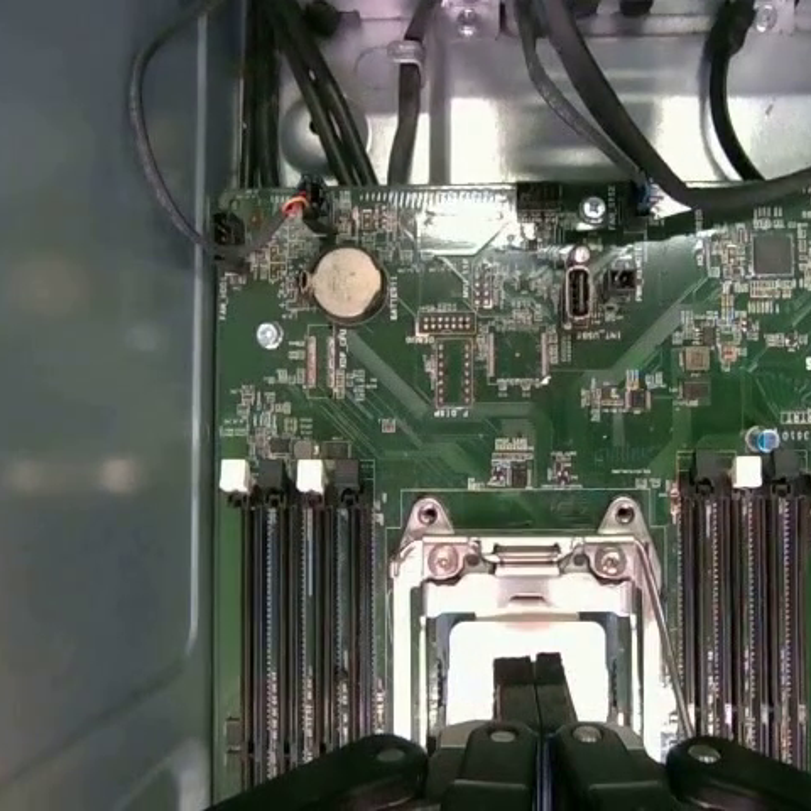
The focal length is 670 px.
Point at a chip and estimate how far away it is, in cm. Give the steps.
Location: (771, 249)
Edge pixels: (772, 232), (772, 276)
Apparent size = 276 - 232 = 44 px
Actual size: about 1.3 cm
Distance = focal length * actual size / apparent size = 670 * 1.3 / 44 = 19.8 cm
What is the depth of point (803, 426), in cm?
19.1
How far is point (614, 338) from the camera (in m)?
0.19
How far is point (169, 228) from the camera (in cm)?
17.6
